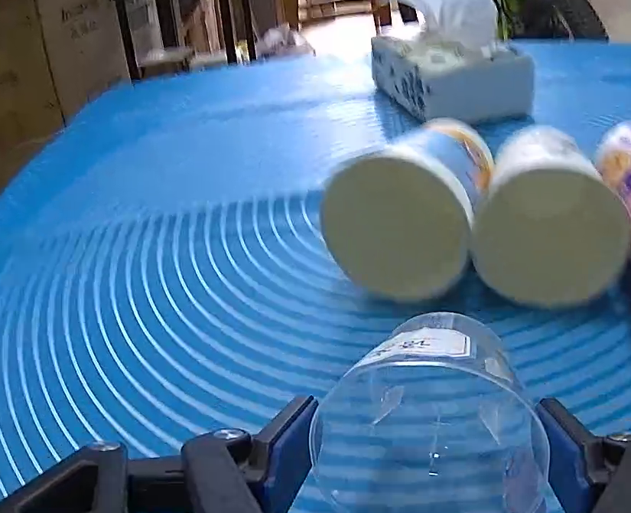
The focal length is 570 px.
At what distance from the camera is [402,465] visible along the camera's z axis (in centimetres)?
13.4

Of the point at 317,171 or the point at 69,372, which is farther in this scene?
the point at 317,171

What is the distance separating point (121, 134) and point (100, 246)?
199mm

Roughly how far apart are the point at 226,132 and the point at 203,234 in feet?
0.52

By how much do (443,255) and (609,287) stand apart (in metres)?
0.08

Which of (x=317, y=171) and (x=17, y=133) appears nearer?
(x=317, y=171)

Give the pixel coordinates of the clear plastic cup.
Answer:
(430, 431)

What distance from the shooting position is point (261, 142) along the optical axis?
42.7 centimetres

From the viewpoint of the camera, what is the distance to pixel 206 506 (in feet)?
0.26

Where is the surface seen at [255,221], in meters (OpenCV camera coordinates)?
(-0.035, -0.020, 0.330)

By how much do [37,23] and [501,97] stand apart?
67.9 cm

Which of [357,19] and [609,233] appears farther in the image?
[357,19]

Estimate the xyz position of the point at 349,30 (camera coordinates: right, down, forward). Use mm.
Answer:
(112, -918, 2206)

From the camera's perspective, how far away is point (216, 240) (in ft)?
1.05

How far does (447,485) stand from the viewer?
13.0 centimetres

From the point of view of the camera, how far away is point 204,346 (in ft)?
0.82

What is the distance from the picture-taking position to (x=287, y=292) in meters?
0.27

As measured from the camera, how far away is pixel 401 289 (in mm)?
248
